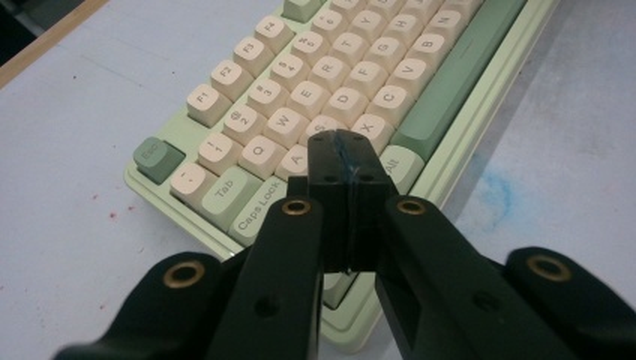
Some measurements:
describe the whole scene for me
A light green keyboard with cream and green keycaps lies at an angle on a pale, stained work surface. Black gripper fingers come in from the bottom of the frame, closed together in front of the keyboard. A brownish edge and a dark area show in the top left corner.
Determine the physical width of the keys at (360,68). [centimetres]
1.5
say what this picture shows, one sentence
A black robot gripper with closed jaws is in front of a green and cream keyboard on a pale surface.
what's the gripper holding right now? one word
Nothing
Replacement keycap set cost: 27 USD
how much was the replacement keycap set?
The replacement keycap set cost 27 USD.
